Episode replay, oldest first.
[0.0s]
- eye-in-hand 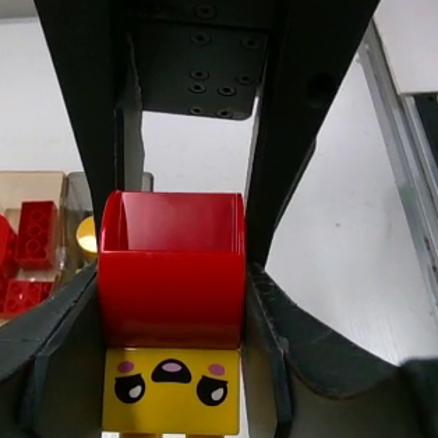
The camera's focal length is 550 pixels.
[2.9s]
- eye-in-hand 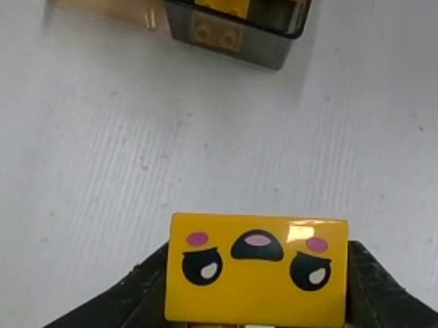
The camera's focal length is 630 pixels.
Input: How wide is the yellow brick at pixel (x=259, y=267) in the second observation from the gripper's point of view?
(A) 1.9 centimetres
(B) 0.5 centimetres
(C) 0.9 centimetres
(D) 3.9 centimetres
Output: (A) 1.9 centimetres
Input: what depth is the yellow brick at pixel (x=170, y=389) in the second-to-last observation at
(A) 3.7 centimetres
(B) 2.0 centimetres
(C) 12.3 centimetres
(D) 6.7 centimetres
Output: (C) 12.3 centimetres
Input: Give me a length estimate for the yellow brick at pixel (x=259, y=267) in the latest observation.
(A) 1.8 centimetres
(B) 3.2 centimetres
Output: (B) 3.2 centimetres
